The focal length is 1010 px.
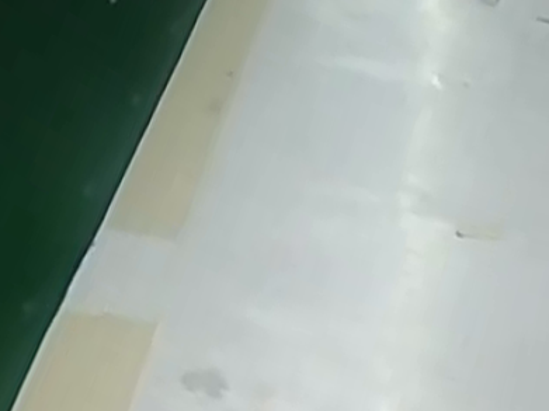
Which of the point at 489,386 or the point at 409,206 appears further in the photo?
the point at 409,206

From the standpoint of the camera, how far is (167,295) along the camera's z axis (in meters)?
0.433

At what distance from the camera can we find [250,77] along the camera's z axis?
57.2 cm

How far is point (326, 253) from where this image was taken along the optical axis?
0.467 metres

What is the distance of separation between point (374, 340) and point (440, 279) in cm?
4.9

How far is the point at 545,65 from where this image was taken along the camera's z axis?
589mm

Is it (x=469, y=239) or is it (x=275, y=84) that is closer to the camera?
(x=469, y=239)

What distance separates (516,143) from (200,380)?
23.8 centimetres

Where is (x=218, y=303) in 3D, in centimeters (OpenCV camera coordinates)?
(-2.3, 4.1, 43.3)

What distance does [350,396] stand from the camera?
0.398m

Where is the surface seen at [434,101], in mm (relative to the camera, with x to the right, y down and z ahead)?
(91, -59, 566)

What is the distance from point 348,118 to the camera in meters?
0.551

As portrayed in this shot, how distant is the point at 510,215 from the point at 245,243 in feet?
0.438

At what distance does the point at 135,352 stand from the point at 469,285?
15.1 cm

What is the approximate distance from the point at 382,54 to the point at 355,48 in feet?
0.054

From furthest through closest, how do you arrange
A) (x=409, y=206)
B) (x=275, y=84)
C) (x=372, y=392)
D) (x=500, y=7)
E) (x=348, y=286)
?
1. (x=500, y=7)
2. (x=275, y=84)
3. (x=409, y=206)
4. (x=348, y=286)
5. (x=372, y=392)

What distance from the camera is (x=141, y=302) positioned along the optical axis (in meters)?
0.429

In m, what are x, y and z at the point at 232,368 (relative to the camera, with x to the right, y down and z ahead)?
(-0.016, 0.063, 0.401)

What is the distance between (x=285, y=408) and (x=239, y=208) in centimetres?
13.0

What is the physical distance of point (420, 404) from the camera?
39.6 cm

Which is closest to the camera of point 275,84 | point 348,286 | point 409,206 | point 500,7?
point 348,286

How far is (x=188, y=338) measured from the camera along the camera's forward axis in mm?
413

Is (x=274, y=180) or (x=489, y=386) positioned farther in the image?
(x=274, y=180)
